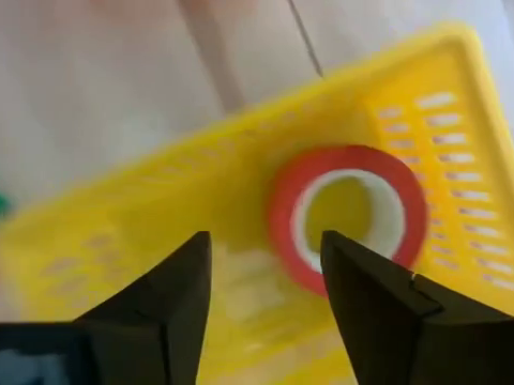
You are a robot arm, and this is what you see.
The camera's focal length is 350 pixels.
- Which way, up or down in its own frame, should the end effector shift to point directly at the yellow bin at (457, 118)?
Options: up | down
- up
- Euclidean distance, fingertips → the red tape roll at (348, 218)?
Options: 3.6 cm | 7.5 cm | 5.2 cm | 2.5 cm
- 5.2 cm
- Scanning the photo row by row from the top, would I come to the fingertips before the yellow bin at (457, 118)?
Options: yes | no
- no
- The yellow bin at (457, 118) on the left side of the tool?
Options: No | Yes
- No
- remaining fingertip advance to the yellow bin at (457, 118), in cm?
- 1.5 cm
